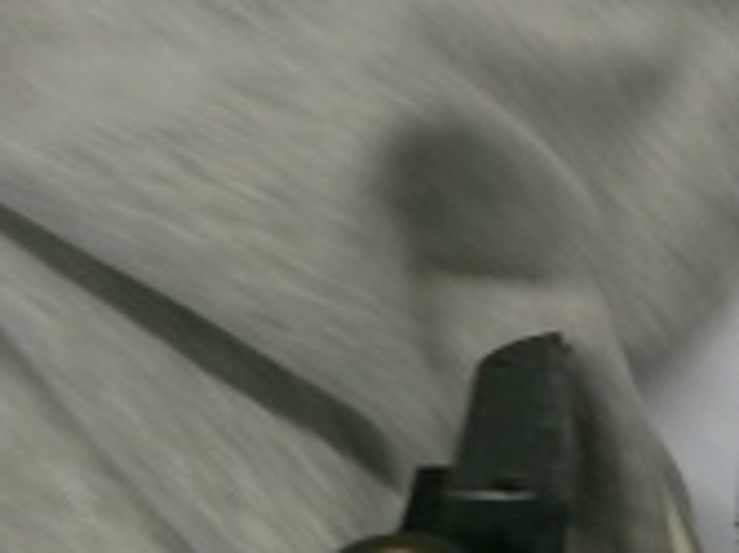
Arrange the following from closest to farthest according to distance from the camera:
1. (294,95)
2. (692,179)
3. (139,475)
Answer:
(139,475), (692,179), (294,95)

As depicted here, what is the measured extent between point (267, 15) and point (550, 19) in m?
0.051

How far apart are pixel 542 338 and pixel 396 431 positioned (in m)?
0.023

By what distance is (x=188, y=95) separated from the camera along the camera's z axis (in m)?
0.173

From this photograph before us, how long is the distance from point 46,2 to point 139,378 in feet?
0.308

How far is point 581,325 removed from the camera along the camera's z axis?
4.91 inches

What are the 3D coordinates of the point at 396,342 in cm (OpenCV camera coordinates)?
(0.4, 0.8, 12.3)

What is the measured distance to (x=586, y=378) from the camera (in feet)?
0.383

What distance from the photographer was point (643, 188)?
14.6 cm

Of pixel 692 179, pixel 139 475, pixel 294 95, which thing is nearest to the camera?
pixel 139 475

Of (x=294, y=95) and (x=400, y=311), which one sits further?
(x=294, y=95)

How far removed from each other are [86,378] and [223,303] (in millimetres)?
22

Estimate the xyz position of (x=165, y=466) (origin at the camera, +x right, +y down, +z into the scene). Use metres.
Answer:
(-0.023, 0.023, 0.119)

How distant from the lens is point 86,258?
151 millimetres

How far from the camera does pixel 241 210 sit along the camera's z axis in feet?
0.454

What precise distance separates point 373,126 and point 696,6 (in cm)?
6.6

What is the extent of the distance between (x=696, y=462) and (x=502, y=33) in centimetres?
8.7

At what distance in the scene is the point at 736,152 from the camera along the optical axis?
0.148 m

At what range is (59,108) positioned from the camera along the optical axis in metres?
0.174

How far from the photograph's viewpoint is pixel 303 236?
13.3cm

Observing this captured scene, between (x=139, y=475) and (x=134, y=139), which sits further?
(x=134, y=139)

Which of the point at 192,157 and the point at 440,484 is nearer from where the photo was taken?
the point at 440,484

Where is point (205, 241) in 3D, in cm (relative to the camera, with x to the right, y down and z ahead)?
(-2.0, -0.4, 13.3)
